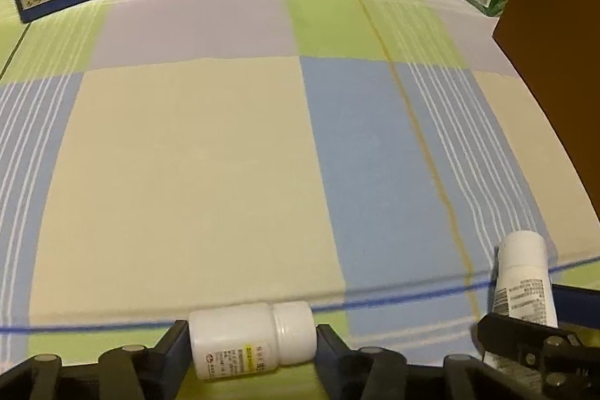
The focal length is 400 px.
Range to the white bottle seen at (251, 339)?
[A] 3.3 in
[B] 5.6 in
[B] 5.6 in
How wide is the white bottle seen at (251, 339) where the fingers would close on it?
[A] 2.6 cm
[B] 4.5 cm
[A] 2.6 cm
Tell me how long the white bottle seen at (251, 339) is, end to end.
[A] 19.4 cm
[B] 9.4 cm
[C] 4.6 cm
[C] 4.6 cm
